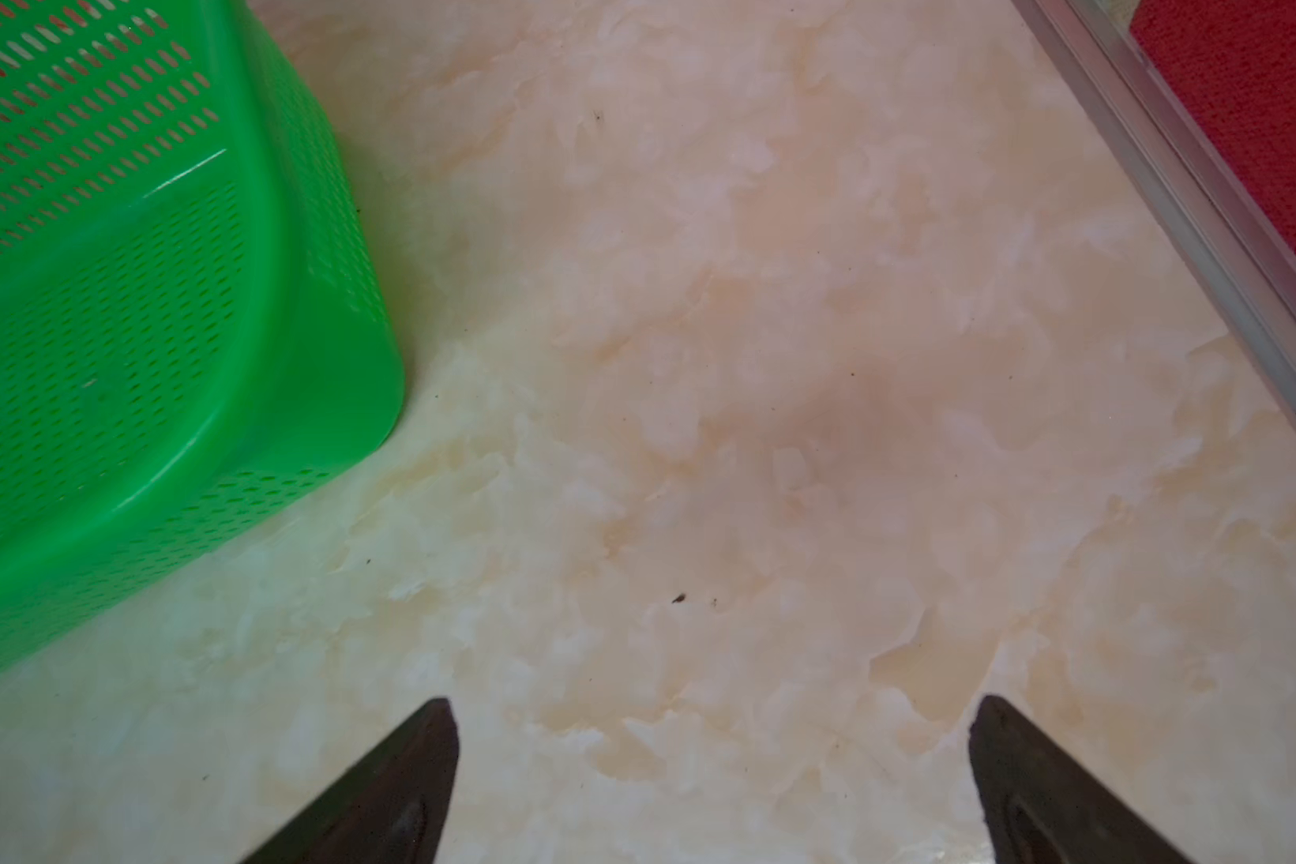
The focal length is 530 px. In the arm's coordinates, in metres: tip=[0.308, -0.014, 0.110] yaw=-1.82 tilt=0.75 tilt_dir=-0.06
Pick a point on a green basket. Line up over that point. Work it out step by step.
Green basket: at (193, 462)
Where the gripper would land: (756, 665)
Gap right in the picture ~ -0.143 m
Gap up in the picture ~ 0.053 m
Picture right, in the arm's axes = (cos(yaw), sin(yaw)) = (cos(-1.82), sin(-1.82)) = (-0.247, -0.969)
Picture up, in the arm's axes = (-sin(yaw), cos(yaw)) = (0.969, -0.247)
Move = gap right * picture right + gap up * picture up = -0.143 * (-0.247, -0.969) + 0.053 * (0.969, -0.247) = (0.087, 0.125) m
Goal = tip + move = (0.308, -0.014) + (0.087, 0.125) = (0.395, 0.111) m
Distance to move = sqrt(0.087**2 + 0.125**2) = 0.152 m
Lined up before moving (within 0.02 m)? 0.152 >= 0.02, so no
